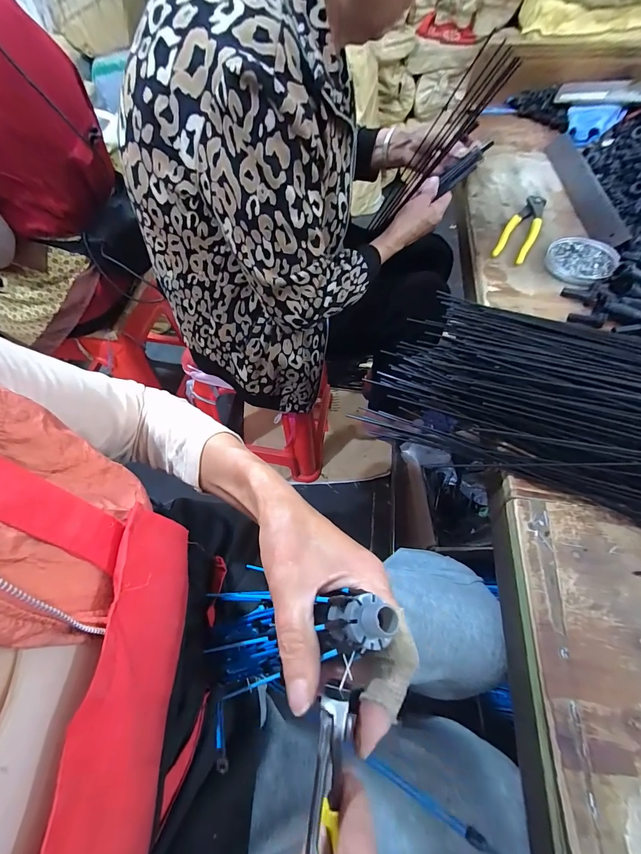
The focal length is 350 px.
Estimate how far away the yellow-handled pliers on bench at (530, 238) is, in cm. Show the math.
Edges: (546, 201), (514, 265)
Real size ≈ 11.0 cm
Size in the image = √((546 − 514)² + (265 − 201)²) = 72 px
Depth = focal length × real size / size in the image = 350 × 11.0 / 72 = 53.5 cm
